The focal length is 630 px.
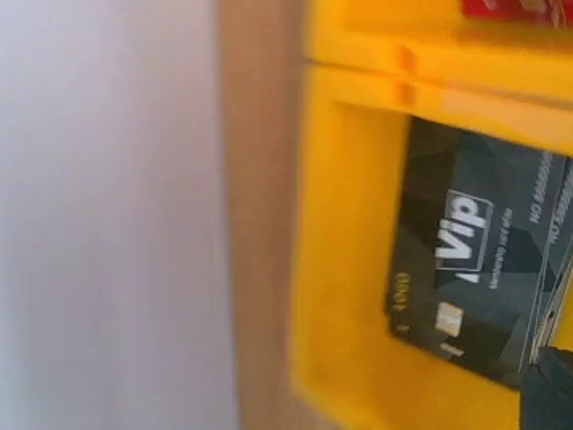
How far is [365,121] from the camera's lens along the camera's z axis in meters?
0.213

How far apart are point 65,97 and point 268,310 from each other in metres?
0.163

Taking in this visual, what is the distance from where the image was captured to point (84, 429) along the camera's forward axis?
31.5 cm

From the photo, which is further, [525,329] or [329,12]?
[525,329]

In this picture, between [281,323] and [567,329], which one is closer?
[567,329]

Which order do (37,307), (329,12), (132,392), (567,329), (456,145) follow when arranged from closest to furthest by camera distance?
(329,12) → (456,145) → (567,329) → (37,307) → (132,392)

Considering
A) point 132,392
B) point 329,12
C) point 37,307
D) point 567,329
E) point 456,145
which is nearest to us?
point 329,12

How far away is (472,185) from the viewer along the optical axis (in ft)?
0.724

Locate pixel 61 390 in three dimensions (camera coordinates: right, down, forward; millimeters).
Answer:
(-109, 85, 301)

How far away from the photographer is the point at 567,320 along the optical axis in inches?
9.59

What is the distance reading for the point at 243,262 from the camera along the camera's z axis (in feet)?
1.194

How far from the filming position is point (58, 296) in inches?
11.47

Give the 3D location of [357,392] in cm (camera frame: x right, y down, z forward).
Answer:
(2.4, 6.2, 23.0)

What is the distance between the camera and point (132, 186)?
1.025 feet

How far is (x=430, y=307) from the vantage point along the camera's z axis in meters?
0.243

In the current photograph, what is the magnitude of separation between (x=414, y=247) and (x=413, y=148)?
3.8cm

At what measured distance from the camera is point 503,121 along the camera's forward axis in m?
0.163

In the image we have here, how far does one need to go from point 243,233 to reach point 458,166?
0.162 metres

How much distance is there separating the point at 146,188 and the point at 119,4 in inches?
3.67

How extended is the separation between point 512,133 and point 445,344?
0.106 metres

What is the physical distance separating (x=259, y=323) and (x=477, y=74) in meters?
0.233

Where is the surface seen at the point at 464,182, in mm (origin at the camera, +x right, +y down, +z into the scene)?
(61, -12, 222)
